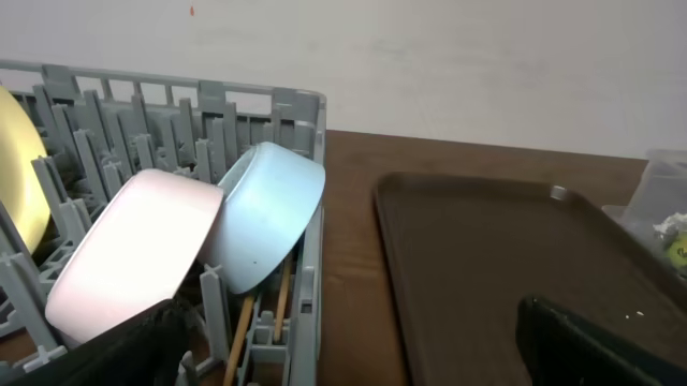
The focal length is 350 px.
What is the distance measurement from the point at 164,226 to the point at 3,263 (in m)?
0.085

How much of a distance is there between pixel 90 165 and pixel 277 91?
22.7cm

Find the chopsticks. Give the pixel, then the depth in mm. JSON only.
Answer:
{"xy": [242, 332], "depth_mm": 238}

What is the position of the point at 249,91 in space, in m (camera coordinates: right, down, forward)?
(-0.128, -0.135, 0.459)

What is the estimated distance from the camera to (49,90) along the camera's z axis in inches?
17.34

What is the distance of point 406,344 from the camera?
10.50 inches

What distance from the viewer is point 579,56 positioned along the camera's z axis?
55.5 cm

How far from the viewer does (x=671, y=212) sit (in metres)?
0.379

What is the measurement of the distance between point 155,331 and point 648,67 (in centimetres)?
76.2

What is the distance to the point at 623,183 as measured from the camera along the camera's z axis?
55.5 cm

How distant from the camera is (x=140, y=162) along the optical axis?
0.429m

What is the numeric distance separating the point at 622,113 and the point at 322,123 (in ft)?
1.862

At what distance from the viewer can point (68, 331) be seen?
18.5 centimetres

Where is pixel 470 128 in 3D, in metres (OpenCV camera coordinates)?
(0.220, -0.117, 0.617)

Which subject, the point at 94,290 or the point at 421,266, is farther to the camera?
the point at 421,266

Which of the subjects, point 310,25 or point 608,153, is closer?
point 310,25

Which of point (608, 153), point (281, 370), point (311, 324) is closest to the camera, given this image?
point (311, 324)

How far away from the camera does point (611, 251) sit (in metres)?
0.399
